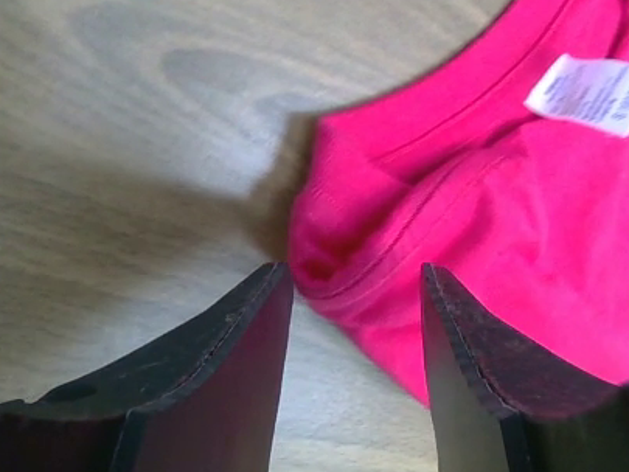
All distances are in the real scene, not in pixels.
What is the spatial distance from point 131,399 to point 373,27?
13.1cm

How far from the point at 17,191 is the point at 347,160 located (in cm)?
7.8

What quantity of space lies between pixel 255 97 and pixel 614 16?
14.3 cm

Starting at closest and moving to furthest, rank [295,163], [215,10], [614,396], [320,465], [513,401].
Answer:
[614,396]
[513,401]
[215,10]
[295,163]
[320,465]

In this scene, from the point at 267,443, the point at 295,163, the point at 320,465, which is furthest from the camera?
the point at 320,465

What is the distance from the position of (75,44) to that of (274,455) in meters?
0.128

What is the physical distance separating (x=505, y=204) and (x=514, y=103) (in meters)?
0.041

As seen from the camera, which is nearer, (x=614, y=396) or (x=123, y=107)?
(x=614, y=396)

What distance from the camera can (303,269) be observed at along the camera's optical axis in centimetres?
16.3

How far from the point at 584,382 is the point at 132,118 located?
115 millimetres

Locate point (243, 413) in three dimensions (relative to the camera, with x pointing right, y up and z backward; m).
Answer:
(-0.012, -0.029, -0.104)

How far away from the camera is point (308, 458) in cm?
19.7

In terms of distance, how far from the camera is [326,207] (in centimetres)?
16.2

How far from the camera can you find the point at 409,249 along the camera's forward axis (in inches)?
6.45

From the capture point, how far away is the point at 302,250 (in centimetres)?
16.2

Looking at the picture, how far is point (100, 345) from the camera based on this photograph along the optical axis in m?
0.157

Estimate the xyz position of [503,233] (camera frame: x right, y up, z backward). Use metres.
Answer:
(0.057, 0.001, -0.178)

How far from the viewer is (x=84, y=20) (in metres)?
0.137

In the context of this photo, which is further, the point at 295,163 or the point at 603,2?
the point at 603,2

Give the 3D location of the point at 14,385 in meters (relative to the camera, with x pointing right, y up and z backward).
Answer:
(-0.069, -0.035, -0.150)

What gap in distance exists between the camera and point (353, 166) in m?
0.165

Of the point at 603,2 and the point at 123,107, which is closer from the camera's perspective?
the point at 123,107

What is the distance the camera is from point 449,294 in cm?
11.8
